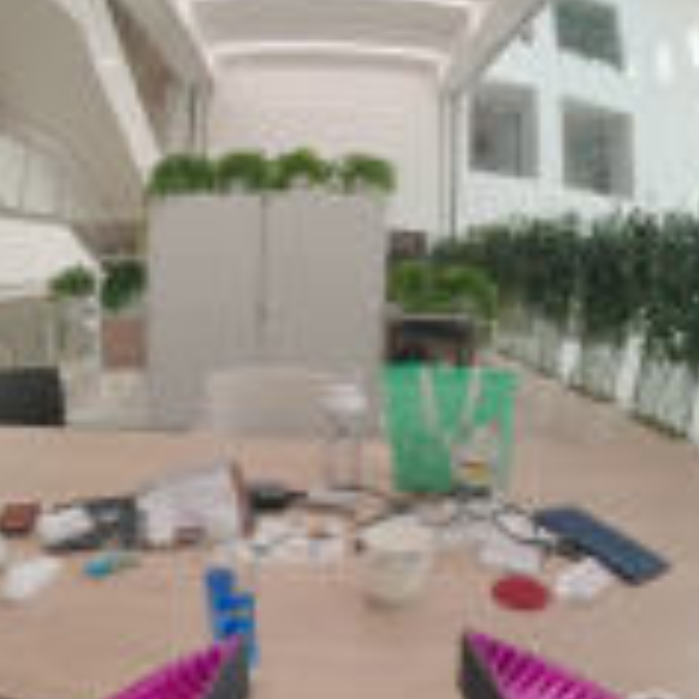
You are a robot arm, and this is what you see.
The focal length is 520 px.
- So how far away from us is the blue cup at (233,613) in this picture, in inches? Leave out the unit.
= 18.6
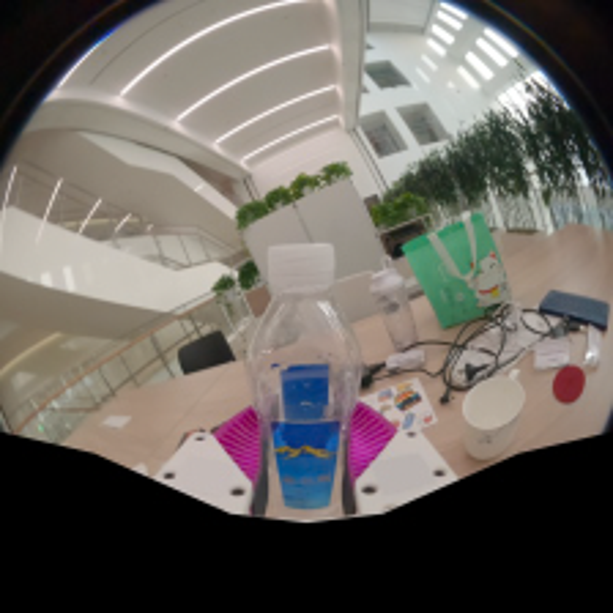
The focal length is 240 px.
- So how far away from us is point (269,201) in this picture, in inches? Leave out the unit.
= 117.4
